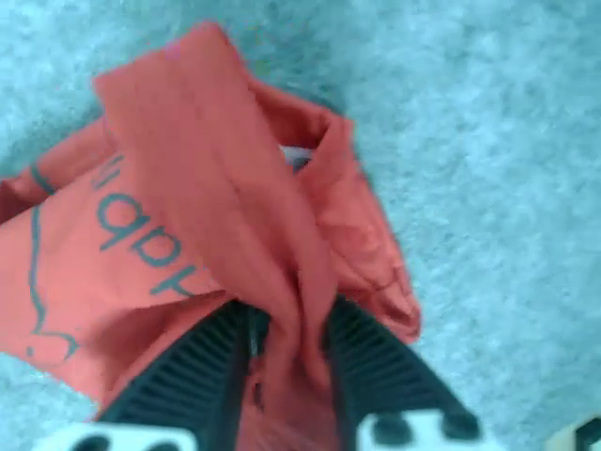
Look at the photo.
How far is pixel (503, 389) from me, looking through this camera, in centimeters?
20.2 cm
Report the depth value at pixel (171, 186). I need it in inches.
4.5 in
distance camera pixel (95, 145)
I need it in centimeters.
14.2 cm
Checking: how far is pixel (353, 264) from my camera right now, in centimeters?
15.8 cm
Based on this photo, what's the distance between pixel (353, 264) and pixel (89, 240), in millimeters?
89 mm
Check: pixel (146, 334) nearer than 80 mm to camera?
nope
